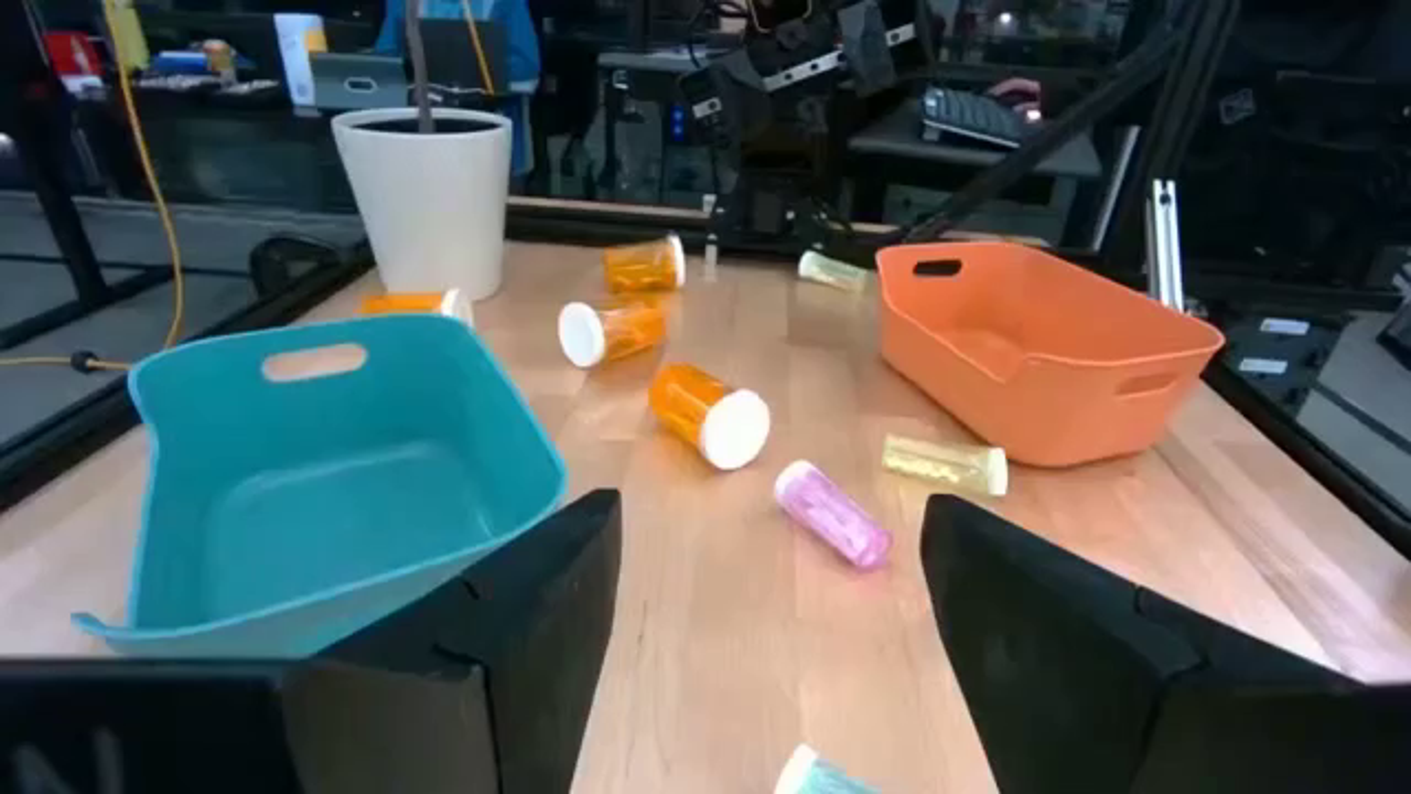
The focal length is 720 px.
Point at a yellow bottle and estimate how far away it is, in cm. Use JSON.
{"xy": [713, 411], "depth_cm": 41.0}
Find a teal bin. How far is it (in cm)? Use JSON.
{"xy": [345, 481], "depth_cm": 38.6}
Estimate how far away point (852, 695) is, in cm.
29.1
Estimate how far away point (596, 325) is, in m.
0.51
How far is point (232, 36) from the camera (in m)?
2.07
